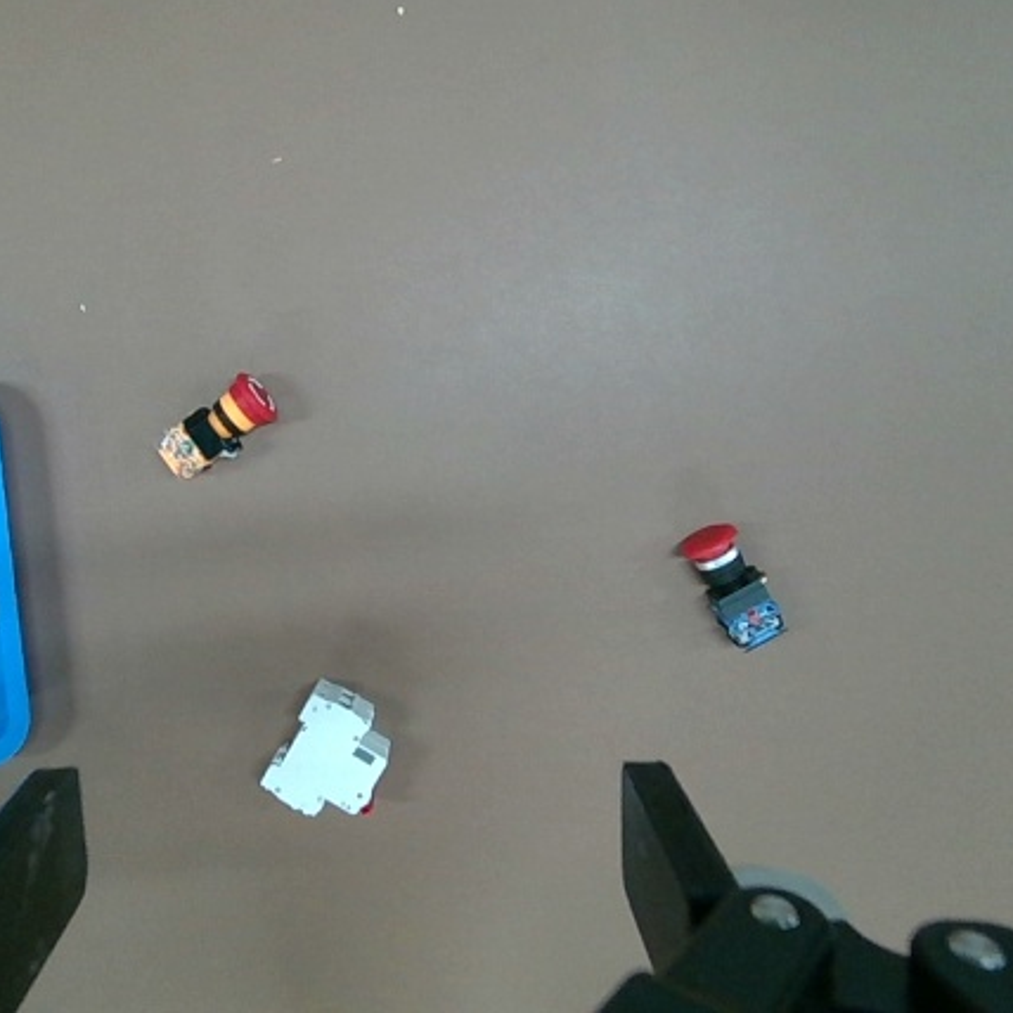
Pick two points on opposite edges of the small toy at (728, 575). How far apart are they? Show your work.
Actual span ~ 8.4 cm
Edges: (702, 528), (765, 642)
Span in pixels = sqrt((765 - 702)**2 + (642 - 528)**2) = 130 px
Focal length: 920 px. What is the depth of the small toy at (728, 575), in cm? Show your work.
Distance = focal length * actual span / span in pixels = 920 * 8.4 / 130 = 59.4 cm
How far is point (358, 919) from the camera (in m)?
0.65
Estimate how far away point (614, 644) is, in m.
0.62
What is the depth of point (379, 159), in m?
0.61
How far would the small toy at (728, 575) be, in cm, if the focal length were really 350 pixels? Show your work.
Distance = focal length * actual span / span in pixels = 350 * 8.4 / 130 = 22.6 cm
